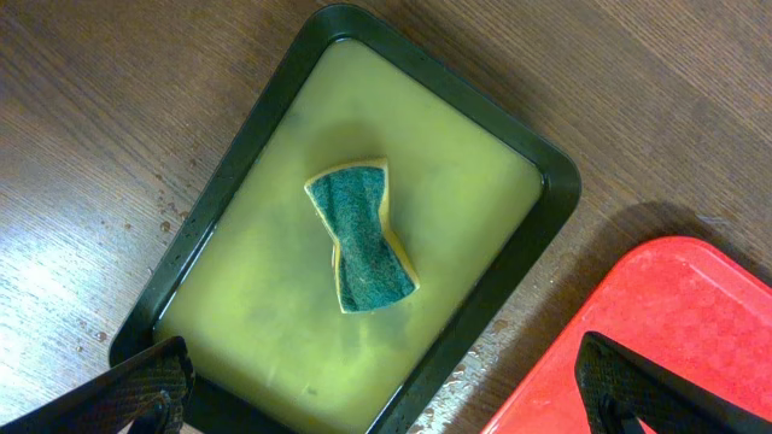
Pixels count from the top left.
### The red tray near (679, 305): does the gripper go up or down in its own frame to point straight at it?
It's down in the gripper's frame.

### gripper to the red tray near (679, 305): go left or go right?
Right, that's it.

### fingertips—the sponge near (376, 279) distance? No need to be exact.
About 15 centimeters from the sponge near (376, 279).

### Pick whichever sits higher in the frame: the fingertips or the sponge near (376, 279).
The sponge near (376, 279) is higher in the frame.

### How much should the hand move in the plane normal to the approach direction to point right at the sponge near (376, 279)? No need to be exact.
It's 1 centimeter to the left and 7 centimeters down in the gripper's frame.

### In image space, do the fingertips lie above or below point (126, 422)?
The fingertips appear above point (126, 422) in the photo.

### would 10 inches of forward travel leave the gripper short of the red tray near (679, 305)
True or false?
False.

